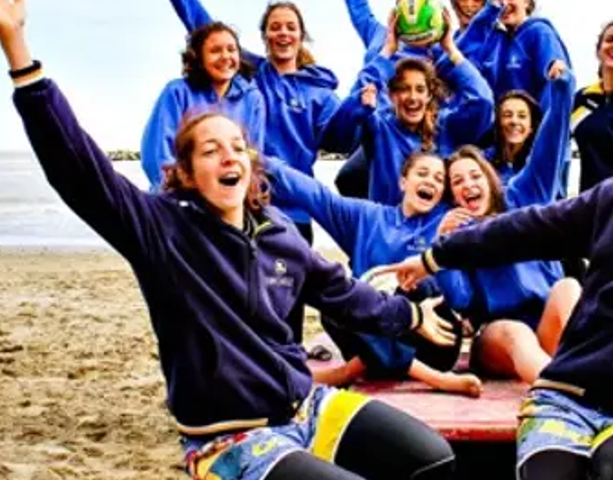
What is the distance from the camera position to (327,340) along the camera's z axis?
533cm

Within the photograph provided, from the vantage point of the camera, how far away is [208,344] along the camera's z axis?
3.00 meters

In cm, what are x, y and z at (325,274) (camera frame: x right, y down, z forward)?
(8, 14, 347)

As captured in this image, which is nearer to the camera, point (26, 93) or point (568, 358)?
point (26, 93)

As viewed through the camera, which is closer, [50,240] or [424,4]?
[424,4]

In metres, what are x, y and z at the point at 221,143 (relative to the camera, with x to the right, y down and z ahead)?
(-0.30, -0.35, 3.17)

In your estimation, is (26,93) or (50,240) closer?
(26,93)

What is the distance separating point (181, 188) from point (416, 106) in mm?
2597

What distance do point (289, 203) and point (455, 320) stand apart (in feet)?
4.75

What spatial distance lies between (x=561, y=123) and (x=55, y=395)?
151 inches

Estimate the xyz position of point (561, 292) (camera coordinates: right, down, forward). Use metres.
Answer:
(1.29, 0.27, 4.33)

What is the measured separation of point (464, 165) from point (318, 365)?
4.37 feet

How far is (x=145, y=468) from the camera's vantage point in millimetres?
4731

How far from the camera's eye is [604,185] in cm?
346

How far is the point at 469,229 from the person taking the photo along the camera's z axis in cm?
371

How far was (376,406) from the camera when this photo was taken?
126 inches

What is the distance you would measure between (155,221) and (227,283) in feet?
1.05

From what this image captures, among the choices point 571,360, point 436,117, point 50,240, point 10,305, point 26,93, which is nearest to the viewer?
point 26,93

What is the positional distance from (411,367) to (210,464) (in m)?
1.53

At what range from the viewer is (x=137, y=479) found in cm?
457

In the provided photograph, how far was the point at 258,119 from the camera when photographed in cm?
565

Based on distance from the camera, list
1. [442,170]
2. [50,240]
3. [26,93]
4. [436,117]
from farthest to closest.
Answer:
[50,240] → [436,117] → [442,170] → [26,93]

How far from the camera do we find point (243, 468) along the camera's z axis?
114 inches
